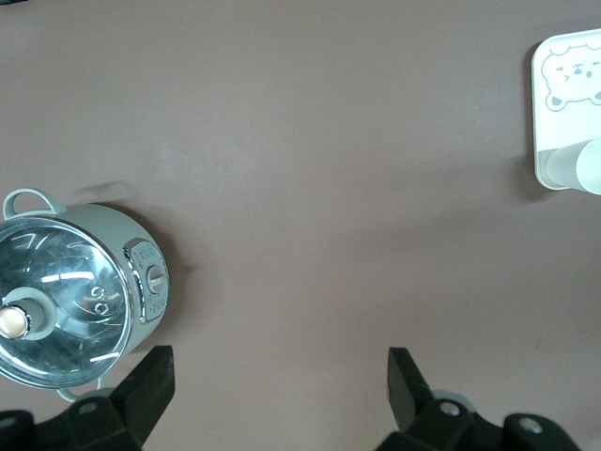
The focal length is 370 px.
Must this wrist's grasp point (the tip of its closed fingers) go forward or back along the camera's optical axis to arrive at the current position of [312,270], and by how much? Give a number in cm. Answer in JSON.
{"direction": "forward", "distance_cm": 43.3}

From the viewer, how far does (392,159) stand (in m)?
0.56

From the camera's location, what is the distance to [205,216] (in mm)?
591

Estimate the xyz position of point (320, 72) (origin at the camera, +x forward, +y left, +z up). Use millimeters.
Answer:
(548, -26, 237)

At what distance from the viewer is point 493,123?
549 millimetres

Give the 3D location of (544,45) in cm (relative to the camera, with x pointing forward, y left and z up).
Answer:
(52.3, -34.9, 26.7)

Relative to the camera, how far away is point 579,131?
0.54 m

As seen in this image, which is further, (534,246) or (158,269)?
(534,246)

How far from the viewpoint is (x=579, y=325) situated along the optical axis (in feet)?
1.94

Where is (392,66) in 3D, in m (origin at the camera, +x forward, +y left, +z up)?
(0.542, -0.133, 0.244)

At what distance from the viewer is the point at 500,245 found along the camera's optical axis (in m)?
0.58

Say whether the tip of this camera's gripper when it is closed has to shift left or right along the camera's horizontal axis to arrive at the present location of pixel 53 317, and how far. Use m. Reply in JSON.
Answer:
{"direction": "left", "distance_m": 0.307}

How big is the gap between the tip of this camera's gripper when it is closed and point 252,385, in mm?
522

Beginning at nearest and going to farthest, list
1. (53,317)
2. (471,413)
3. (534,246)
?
(471,413), (53,317), (534,246)

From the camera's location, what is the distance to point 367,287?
597 mm

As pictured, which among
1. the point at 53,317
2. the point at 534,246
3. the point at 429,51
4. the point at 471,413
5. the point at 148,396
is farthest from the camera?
the point at 534,246

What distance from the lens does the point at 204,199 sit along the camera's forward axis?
0.59m

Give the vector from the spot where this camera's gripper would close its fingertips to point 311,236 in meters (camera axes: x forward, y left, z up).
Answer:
(0.424, -0.023, 0.051)

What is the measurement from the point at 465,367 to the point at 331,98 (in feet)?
1.62

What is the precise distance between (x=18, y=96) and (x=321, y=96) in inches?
18.87

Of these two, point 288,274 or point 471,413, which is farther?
point 288,274

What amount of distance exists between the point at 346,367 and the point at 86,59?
64.8 centimetres

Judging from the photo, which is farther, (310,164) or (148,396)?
(310,164)

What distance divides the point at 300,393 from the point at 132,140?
50.6 centimetres

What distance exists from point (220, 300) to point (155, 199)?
0.20 meters

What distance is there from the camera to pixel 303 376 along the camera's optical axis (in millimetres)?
628

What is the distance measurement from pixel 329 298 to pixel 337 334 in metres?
0.07
